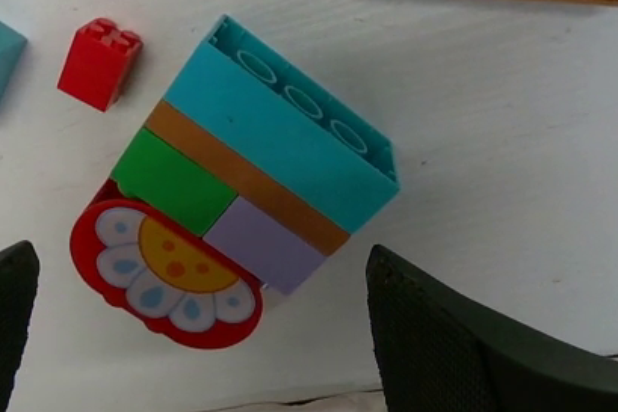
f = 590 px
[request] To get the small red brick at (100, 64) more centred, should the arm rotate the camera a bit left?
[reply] yes
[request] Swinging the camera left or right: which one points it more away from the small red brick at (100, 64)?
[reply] right
